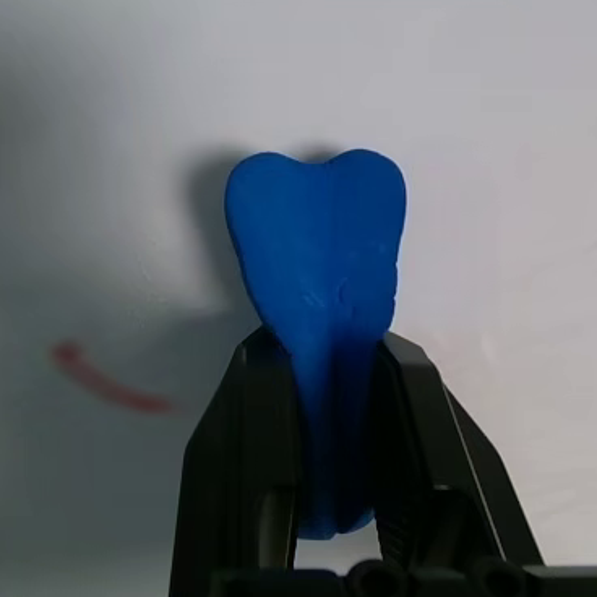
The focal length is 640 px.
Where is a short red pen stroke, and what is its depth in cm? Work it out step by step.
Location: (67, 354)
Edge pixels: (52, 348), (157, 413)
Size in pixels = sqrt((157 - 52)^2 + (413 - 348)^2) = 123 px
True size ≈ 3.0 cm
Distance = focal length * true size / size in pixels = 640 * 3.0 / 123 = 15.6 cm
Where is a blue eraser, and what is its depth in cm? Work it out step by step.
Location: (315, 226)
Edge pixels: (315, 164), (315, 537)
Size in pixels = 537 - 164 = 373 px
True size ≈ 6.9 cm
Distance = focal length * true size / size in pixels = 640 * 6.9 / 373 = 11.8 cm
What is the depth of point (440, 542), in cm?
8.7
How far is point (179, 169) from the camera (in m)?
0.148
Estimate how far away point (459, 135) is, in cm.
14.2
